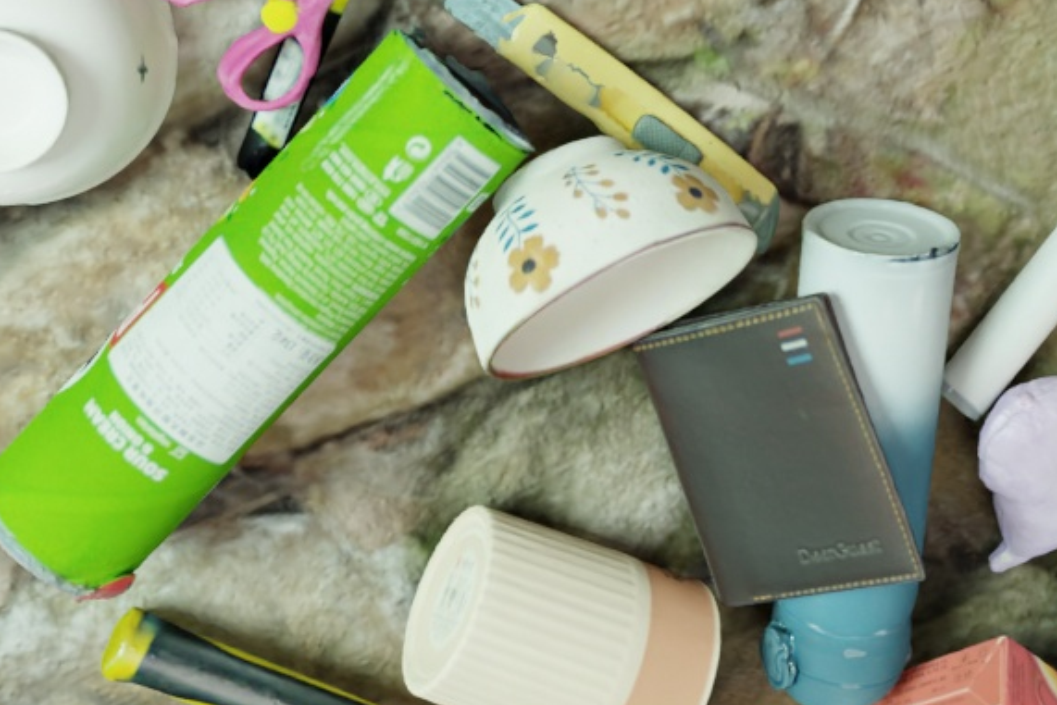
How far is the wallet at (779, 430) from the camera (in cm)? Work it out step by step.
Edges: (729, 311), (825, 592)
Physical span ~ 12.0 cm
Apparent span = sqrt((825 - 729)**2 + (592 - 311)**2) = 297 px
Focal length ~ 1700 px
Depth = focal length * physical span / apparent span = 1700 * 12.0 / 297 = 68.7 cm
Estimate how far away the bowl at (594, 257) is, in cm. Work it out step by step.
Edges: (473, 344), (742, 211)
Physical span ~ 11.4 cm
Apparent span = sqrt((742 - 473)**2 + (344 - 211)**2) = 300 px
Depth = focal length * physical span / apparent span = 1700 * 11.4 / 300 = 64.6 cm
